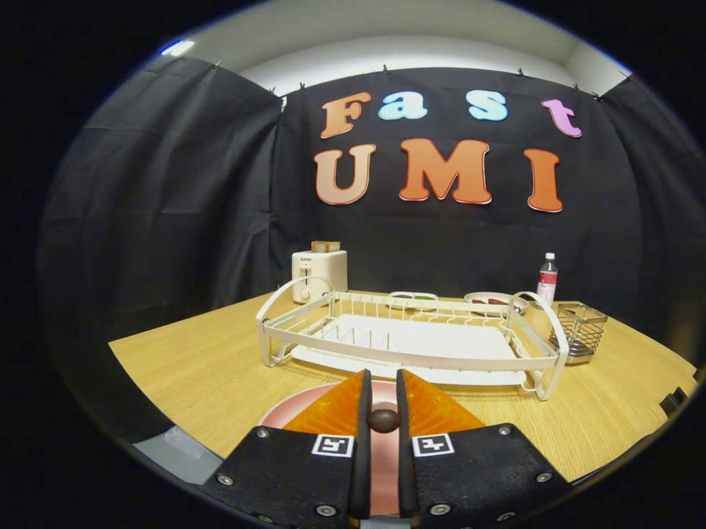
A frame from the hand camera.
Would the bench @ 198,368 be more than 50 cm from the camera in this shot?
(1) Yes (2) No
=> (2) No
80 cm: is the bottle @ 547,279 farther than that from the camera?
(1) Yes (2) No
=> (2) No
Of the plate @ 291,410 and the toaster @ 319,273, is the latter farther from the camera?
(1) Yes (2) No
=> (1) Yes
Say how far the rack @ 412,334 is from the spoon @ 384,421.
(1) 17.6 cm (2) 36.9 cm
=> (2) 36.9 cm
Out of the spot at 412,225 and the spoon @ 384,421, which is closer in?
(1) the spot at 412,225 (2) the spoon @ 384,421
=> (2) the spoon @ 384,421
How far is the plate @ 291,410 from the bench @ 198,368?
(1) 12.4 cm (2) 19.4 cm
=> (2) 19.4 cm
From this vantage point, how far off is the spot at 565,246?
(1) 16.2 cm (2) 63.4 cm (3) 32.0 cm
=> (2) 63.4 cm
